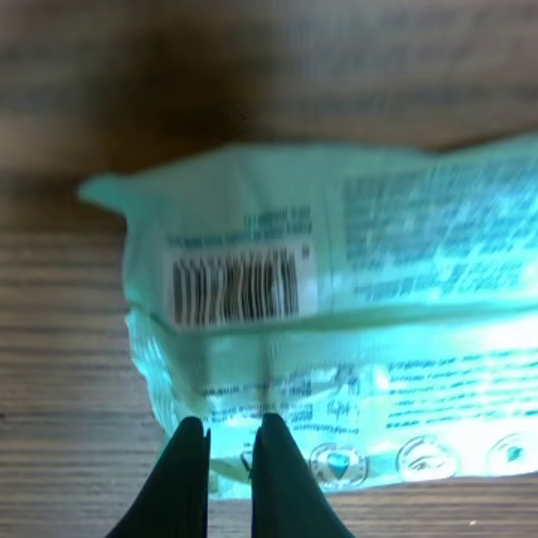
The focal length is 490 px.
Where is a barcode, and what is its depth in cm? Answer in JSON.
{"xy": [238, 289], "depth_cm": 8.9}
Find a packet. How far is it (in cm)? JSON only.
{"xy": [377, 290], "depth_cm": 8.9}
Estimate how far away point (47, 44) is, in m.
0.089
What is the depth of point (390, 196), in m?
0.084
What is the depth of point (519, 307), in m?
0.089
